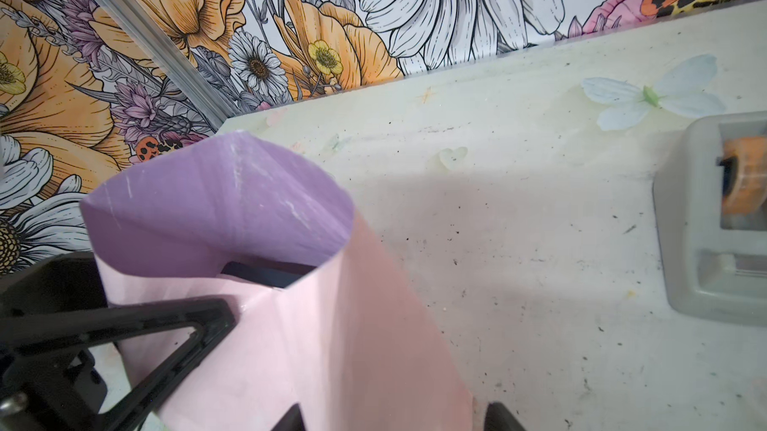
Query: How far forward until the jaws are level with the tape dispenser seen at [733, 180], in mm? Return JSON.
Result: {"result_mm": 102}
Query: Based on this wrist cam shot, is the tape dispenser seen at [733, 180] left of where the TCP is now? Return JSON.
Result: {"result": false}
